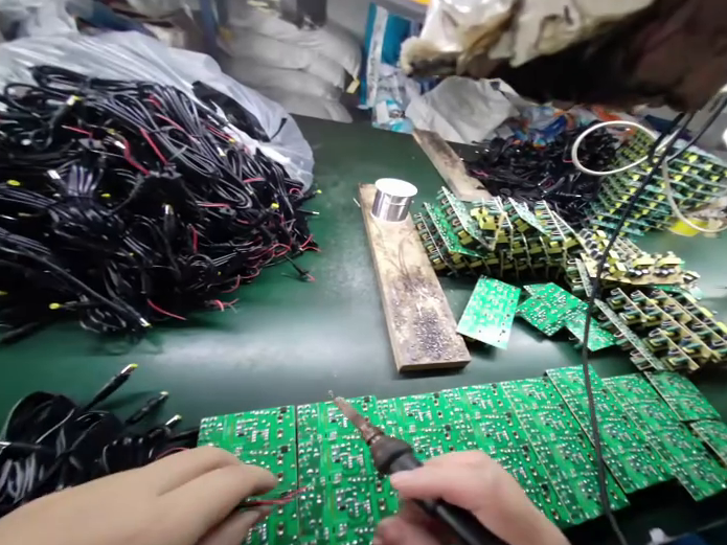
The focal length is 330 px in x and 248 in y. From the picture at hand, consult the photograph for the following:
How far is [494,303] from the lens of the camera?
0.41 metres

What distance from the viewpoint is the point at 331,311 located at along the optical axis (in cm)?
40.3

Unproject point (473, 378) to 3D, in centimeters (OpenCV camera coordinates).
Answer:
(12.7, 16.3, 35.1)

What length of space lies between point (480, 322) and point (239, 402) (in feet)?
0.89

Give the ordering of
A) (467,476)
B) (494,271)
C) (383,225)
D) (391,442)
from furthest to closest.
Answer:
(383,225) → (494,271) → (391,442) → (467,476)

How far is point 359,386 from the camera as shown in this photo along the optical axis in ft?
1.07

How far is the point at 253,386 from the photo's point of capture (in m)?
0.32

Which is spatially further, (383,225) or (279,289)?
(383,225)

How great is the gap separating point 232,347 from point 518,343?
33.8 cm

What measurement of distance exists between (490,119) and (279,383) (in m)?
2.58

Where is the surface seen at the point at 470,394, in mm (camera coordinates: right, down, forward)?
(103, 157, 294)

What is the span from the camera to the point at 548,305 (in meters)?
0.40

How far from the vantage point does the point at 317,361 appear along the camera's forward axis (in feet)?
1.12

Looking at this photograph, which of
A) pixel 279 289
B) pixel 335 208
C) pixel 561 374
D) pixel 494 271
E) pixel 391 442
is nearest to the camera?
pixel 391 442

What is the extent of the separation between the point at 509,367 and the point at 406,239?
0.29 metres

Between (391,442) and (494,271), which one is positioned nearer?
(391,442)

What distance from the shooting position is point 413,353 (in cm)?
33.5

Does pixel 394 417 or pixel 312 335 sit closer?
pixel 394 417

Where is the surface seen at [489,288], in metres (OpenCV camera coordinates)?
(0.178, 0.028, 0.440)

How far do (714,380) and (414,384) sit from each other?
43.4 cm

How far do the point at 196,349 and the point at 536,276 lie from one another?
0.47 metres

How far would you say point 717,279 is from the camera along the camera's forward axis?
63.9 centimetres

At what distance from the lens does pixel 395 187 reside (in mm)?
528
